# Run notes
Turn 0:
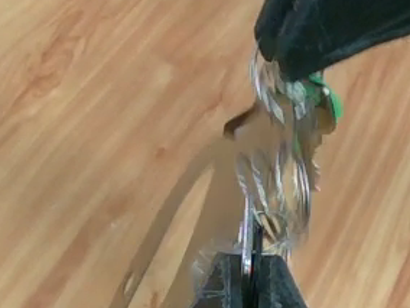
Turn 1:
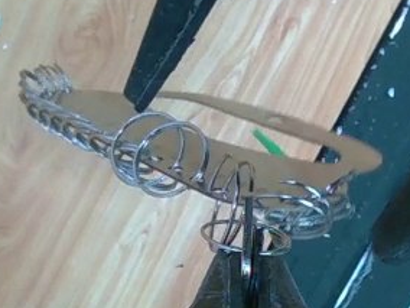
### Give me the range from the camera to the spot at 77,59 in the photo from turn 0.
Roughly 18.9 inches.

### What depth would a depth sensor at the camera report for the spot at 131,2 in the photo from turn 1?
14.8 inches, roughly.

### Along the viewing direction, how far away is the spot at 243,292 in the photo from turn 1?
Estimated at 4.5 inches.

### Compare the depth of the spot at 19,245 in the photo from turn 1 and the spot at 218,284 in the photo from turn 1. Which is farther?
The spot at 19,245 in the photo from turn 1, it's more distant.

